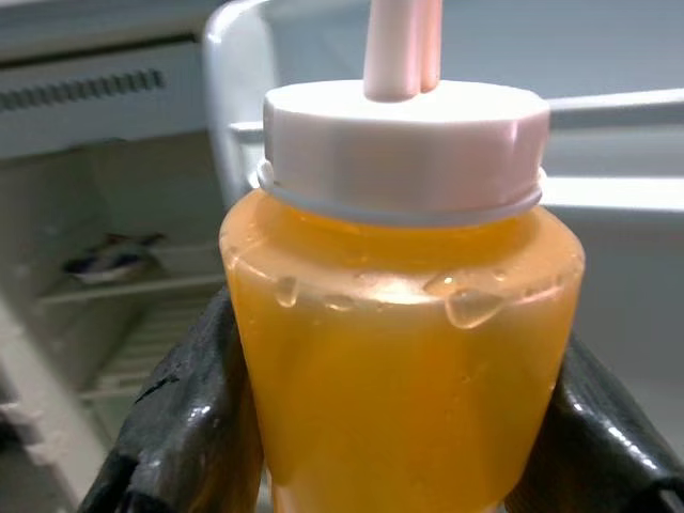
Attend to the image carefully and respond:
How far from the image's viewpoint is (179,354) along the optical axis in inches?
2.56

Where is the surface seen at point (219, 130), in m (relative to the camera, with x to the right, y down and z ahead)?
(-0.085, -0.087, 0.296)

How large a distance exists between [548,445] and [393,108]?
2.09 inches

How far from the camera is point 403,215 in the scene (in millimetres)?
55

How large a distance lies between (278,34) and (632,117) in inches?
9.59

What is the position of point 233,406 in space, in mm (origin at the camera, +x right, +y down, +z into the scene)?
(-16, 22, 61)

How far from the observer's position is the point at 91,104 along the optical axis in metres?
0.497

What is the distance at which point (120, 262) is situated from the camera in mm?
619

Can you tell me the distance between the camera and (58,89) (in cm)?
49.1

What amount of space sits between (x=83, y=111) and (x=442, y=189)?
573 mm

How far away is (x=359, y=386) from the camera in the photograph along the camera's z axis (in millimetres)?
55

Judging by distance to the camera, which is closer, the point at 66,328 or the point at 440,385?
the point at 440,385

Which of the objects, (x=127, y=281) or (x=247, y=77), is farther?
(x=127, y=281)

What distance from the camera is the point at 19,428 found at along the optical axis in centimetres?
59.5

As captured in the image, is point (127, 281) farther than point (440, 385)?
Yes

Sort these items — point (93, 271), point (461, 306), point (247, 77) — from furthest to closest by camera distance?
point (93, 271) > point (247, 77) > point (461, 306)

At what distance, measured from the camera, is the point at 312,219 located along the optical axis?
0.060 m

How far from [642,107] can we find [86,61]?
540 millimetres

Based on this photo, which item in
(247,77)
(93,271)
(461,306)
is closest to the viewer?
(461,306)

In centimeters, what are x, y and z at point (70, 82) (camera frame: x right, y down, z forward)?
(-31.5, -20.1, 48.8)

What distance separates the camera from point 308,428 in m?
0.060

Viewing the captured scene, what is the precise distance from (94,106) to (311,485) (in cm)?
56.1

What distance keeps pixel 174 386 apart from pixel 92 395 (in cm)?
75.1
